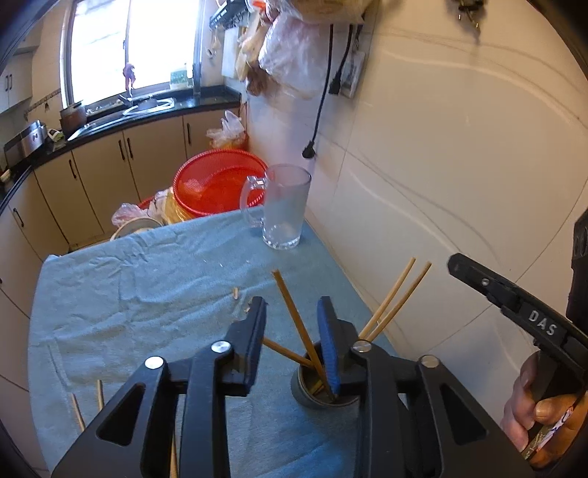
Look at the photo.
Does the point at (422, 193) sit beyond the 20 inches mark from the camera? True or false?
False
Which one is closer up, the point at (215, 120) or the point at (237, 418)? Tell me briefly.
Looks like the point at (237, 418).
Who's closer to the camera, the point at (260, 146) or the point at (176, 336)? Tell me briefly.
The nearer one is the point at (176, 336).
Can you estimate how far the point at (309, 93) is from the point at (260, 146)? (Unit: inches) Tell me briefly.
Around 22.0 inches.
Which is further into the scene, the point at (309, 93) or the point at (214, 142)? Tell me briefly.
It would be the point at (214, 142).
